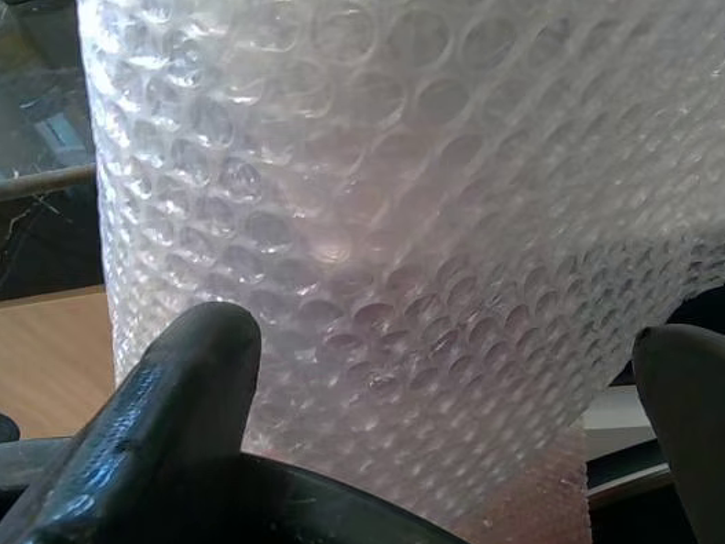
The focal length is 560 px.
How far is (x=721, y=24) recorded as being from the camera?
0.371ft

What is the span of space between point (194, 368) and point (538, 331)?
0.312ft

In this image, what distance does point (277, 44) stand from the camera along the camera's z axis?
0.089m

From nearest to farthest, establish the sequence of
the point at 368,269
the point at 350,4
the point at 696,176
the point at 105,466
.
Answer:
1. the point at 105,466
2. the point at 350,4
3. the point at 368,269
4. the point at 696,176

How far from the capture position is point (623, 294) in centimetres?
15.8

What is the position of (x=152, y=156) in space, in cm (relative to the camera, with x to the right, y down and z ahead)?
(-3.9, -2.1, 10.5)

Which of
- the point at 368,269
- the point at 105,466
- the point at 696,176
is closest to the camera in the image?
the point at 105,466

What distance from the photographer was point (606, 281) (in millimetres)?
150

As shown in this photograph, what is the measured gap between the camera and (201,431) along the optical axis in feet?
0.232

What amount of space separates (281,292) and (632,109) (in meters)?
0.084

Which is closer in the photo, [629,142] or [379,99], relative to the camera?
[379,99]

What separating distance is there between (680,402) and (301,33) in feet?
0.275

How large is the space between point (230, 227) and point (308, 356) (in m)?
0.034

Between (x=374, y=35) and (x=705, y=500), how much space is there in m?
0.085

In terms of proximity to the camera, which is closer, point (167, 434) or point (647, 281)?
point (167, 434)

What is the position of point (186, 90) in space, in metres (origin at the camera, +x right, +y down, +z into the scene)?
(-0.030, -0.031, 0.096)

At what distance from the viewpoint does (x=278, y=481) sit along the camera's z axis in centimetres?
7.7

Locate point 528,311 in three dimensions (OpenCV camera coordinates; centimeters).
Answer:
(4.1, 1.0, 13.6)

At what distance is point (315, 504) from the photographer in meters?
0.072

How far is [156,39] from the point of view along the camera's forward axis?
93 millimetres

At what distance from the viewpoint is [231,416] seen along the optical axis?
8.2cm

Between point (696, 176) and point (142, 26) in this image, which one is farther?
point (696, 176)

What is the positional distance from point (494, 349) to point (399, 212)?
5.2 centimetres
